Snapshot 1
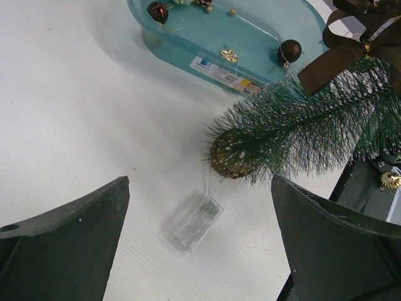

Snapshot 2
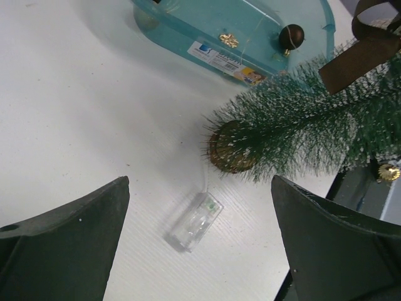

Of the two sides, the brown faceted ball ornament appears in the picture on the right.
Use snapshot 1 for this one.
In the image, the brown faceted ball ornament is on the right.
